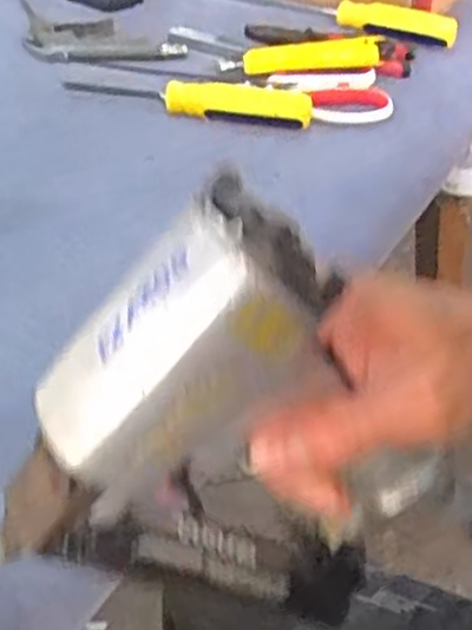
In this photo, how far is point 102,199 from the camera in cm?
57.0

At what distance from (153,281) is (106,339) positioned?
0.072ft

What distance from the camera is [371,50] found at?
0.710 m

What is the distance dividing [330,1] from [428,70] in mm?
139

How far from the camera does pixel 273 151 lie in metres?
0.618

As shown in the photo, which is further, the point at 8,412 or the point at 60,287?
the point at 60,287

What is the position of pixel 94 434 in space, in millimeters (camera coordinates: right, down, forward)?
(-39, 34, 231)

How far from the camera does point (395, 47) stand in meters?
0.722

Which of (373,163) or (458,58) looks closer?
(373,163)

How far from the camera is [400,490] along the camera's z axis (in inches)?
12.57

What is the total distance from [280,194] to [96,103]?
170mm

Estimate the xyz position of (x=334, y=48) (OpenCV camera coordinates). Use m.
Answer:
(0.086, -0.232, 0.712)

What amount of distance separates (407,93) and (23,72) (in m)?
0.327

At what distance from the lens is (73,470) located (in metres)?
0.232

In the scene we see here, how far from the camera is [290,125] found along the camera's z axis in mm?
636

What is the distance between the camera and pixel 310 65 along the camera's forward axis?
702 mm

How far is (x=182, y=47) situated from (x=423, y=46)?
22.0 cm

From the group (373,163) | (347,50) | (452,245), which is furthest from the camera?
(452,245)

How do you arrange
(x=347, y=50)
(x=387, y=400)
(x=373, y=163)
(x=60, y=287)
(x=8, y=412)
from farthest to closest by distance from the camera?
(x=347, y=50)
(x=373, y=163)
(x=60, y=287)
(x=8, y=412)
(x=387, y=400)

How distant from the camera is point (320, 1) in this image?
81.3 centimetres

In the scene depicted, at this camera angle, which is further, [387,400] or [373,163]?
[373,163]

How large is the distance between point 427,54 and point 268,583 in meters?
0.570

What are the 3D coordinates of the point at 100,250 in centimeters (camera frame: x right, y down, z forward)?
(-8.6, -4.1, 52.9)
